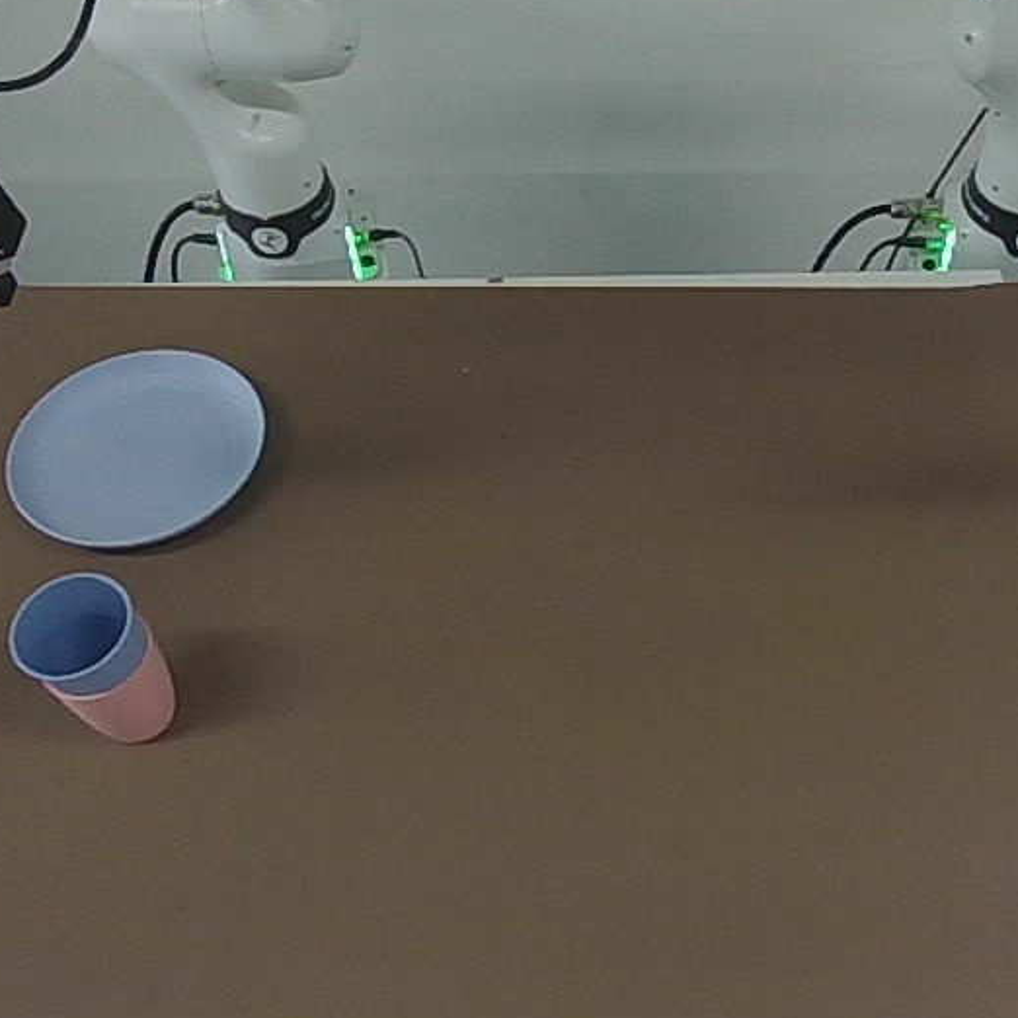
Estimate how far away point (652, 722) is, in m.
0.957
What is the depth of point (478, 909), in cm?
86.8
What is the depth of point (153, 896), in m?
0.868
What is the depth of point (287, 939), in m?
0.853
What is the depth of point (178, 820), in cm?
90.1
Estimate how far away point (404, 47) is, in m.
1.699
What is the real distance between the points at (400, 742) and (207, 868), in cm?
16.5
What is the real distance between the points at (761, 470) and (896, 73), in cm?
94.3
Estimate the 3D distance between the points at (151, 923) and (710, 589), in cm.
49.9
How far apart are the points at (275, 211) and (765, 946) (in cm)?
89.4
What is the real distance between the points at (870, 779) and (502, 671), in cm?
30.7
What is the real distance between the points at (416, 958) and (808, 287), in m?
0.755
